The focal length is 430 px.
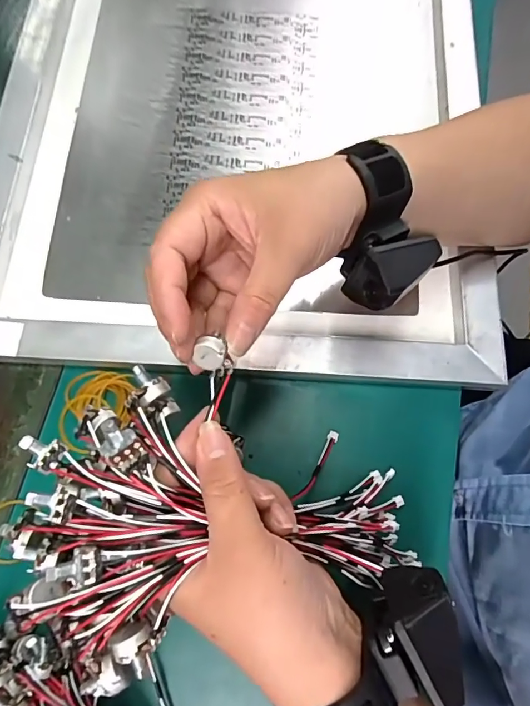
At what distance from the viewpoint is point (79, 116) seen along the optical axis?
16.25 inches

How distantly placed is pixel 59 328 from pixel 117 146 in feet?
0.61

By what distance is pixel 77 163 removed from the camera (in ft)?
1.30

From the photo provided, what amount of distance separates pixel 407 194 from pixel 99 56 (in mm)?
350

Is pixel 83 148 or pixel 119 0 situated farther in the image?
pixel 119 0

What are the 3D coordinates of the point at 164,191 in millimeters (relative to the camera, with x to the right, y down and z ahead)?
(-86, -137, 387)

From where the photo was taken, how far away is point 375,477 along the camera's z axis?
299 millimetres

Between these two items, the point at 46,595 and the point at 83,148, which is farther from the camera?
the point at 83,148

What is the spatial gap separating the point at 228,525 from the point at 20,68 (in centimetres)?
43.4

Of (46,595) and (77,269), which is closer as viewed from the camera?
(46,595)

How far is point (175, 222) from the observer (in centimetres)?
20.6

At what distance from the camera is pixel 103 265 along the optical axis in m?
0.36

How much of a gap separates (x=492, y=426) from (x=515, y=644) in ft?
0.49

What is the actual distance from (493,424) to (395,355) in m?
0.10

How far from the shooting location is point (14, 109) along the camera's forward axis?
0.39 metres

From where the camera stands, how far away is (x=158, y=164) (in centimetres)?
39.6

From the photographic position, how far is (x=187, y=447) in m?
0.20

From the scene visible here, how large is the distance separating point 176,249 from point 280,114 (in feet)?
0.91

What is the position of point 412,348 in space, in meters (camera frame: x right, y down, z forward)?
(0.111, -0.001, 0.318)

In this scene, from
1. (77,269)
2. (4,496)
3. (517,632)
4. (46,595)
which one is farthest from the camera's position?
(77,269)

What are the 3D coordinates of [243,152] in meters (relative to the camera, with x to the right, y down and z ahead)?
(-0.018, -0.176, 0.399)

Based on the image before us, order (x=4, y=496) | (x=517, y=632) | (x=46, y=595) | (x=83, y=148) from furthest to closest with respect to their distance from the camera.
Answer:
1. (x=83, y=148)
2. (x=4, y=496)
3. (x=517, y=632)
4. (x=46, y=595)

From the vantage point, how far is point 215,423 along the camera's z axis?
0.664 feet
